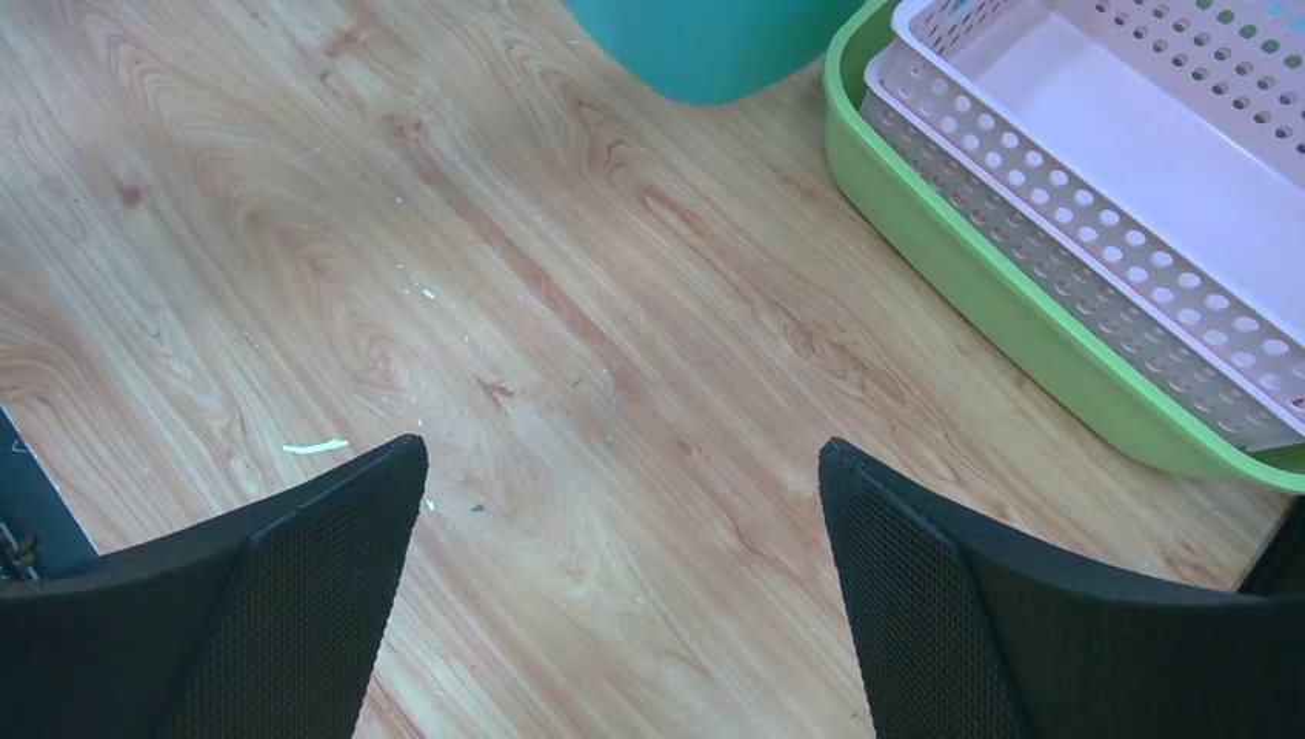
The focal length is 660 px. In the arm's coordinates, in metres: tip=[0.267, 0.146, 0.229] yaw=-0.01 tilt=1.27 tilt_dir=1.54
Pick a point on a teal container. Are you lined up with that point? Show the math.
Teal container: pixel (708, 50)
Spot straight below the gripper: (599, 565)
Offset right in the picture ~ 0.059 m
Offset up in the picture ~ 0.315 m
Picture right, in the arm's axes = (cos(yaw), sin(yaw)) = (cos(-0.01), sin(-0.01)) = (1.000, -0.010)
Picture up, in the arm's axes = (-sin(yaw), cos(yaw)) = (0.010, 1.000)
Move = offset right * picture right + offset up * picture up = 0.059 * (1.000, -0.010) + 0.315 * (0.010, 1.000) = (0.062, 0.314) m
Goal = tip + move = (0.267, 0.146) + (0.062, 0.314) = (0.329, 0.460) m
Distance to move = sqrt(0.062**2 + 0.314**2) = 0.320 m
Lined up (within 0.02 m)? 0.320 >= 0.02, so no
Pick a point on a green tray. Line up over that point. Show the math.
Green tray: pixel (1025, 324)
Spot straight below the gripper: (599, 565)
Offset right in the picture ~ 0.225 m
Offset up in the picture ~ 0.121 m
Picture right, in the arm's axes = (cos(yaw), sin(yaw)) = (cos(-0.01), sin(-0.01)) = (1.000, -0.010)
Picture up, in the arm's axes = (-sin(yaw), cos(yaw)) = (0.010, 1.000)
Move = offset right * picture right + offset up * picture up = 0.225 * (1.000, -0.010) + 0.121 * (0.010, 1.000) = (0.226, 0.119) m
Goal = tip + move = (0.267, 0.146) + (0.226, 0.119) = (0.493, 0.265) m
Distance to move = sqrt(0.226**2 + 0.119**2) = 0.255 m
Already lined up (within 0.02 m)? 0.255 >= 0.02, so no
